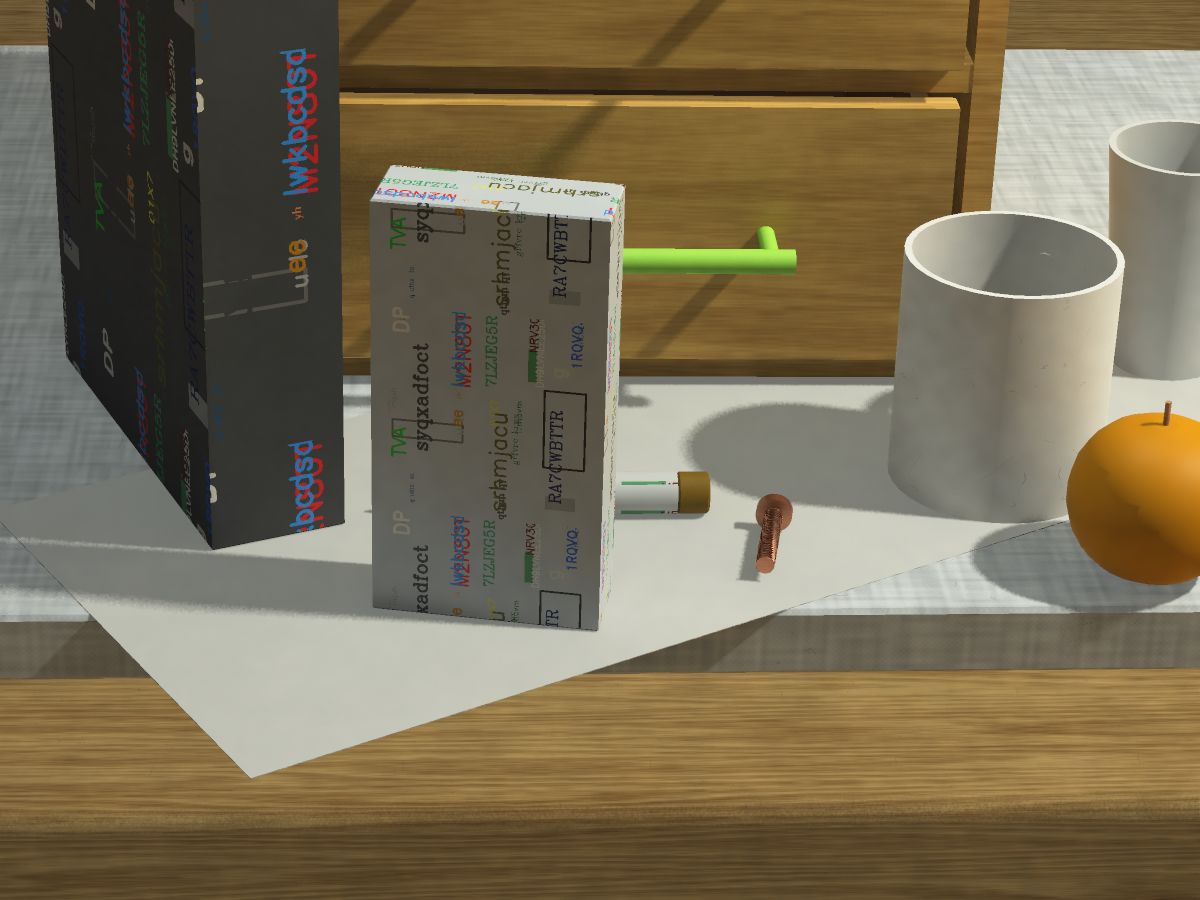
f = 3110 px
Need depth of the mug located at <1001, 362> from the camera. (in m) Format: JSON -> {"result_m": 1.27}
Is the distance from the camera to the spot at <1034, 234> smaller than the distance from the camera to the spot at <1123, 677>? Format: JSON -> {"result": true}
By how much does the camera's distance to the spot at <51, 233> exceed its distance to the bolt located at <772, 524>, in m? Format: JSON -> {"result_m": 0.27}
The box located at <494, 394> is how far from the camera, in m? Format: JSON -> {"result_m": 1.18}
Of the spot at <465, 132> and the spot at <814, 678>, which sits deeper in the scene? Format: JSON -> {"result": "spot at <814, 678>"}
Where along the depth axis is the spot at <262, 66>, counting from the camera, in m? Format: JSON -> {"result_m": 1.18}
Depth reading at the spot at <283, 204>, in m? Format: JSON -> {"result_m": 1.21}
